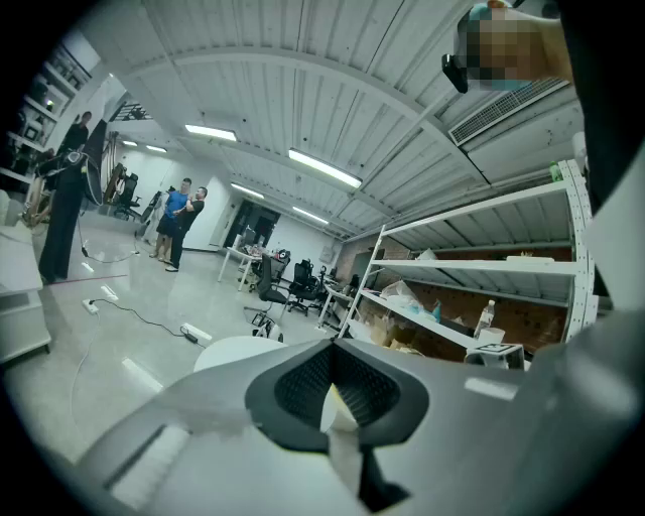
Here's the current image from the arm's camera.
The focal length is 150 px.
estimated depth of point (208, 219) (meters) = 3.9
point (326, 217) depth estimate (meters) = 4.5
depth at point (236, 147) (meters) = 2.4
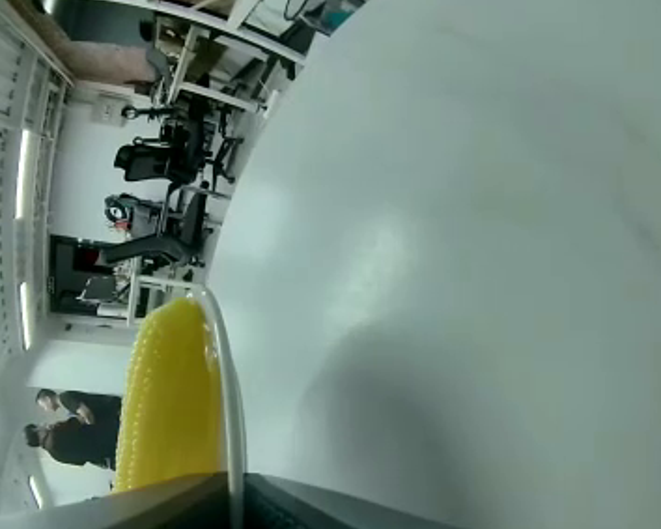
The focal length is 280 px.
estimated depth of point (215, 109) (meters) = 2.8
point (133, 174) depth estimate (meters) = 2.2
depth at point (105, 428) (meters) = 1.6
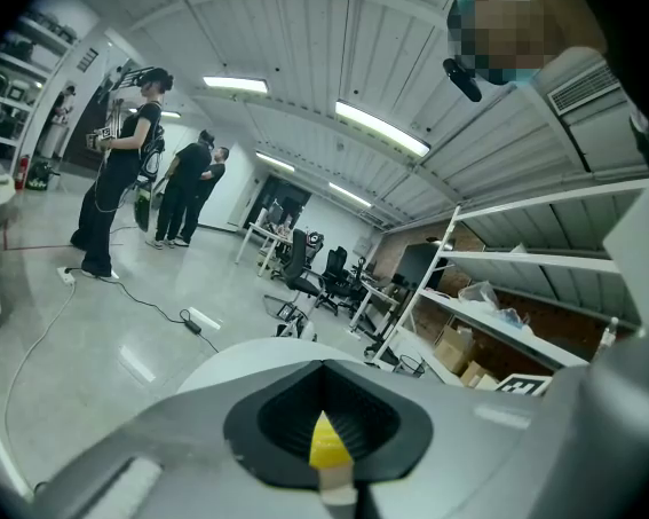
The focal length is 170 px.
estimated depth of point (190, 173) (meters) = 1.7
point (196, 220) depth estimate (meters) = 2.2
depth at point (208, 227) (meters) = 3.9
